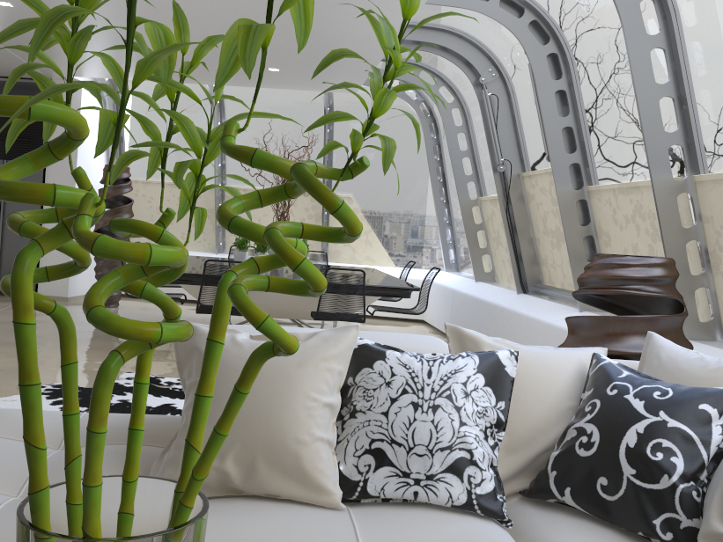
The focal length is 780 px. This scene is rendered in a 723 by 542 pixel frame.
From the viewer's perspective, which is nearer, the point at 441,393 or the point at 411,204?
the point at 441,393

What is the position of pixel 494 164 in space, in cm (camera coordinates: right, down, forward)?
(132, -106, 767)

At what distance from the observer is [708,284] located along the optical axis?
4742mm

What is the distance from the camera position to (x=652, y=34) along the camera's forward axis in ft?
15.9

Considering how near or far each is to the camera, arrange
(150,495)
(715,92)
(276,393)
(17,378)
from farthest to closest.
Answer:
1. (17,378)
2. (715,92)
3. (276,393)
4. (150,495)

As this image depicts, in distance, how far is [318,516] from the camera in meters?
2.12

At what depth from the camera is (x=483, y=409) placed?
2.34 metres

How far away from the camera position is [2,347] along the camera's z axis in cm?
682

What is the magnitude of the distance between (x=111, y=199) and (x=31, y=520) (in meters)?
9.99

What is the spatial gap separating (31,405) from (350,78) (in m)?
8.08

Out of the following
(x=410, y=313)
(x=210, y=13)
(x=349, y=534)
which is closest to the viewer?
(x=349, y=534)

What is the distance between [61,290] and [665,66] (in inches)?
325

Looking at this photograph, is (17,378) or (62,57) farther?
(62,57)

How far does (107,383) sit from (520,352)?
6.51ft

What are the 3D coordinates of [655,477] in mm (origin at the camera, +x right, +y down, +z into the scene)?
(790, 554, 2096)

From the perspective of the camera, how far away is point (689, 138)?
465 cm

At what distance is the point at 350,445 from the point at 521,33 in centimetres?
462

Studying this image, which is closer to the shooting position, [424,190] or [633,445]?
[633,445]

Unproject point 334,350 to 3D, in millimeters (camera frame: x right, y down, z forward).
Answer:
(-82, 241, 2377)

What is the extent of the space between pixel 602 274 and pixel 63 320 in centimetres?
331

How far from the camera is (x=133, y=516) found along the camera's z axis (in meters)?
0.96

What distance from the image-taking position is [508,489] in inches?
95.9

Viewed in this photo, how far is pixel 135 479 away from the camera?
3.15ft
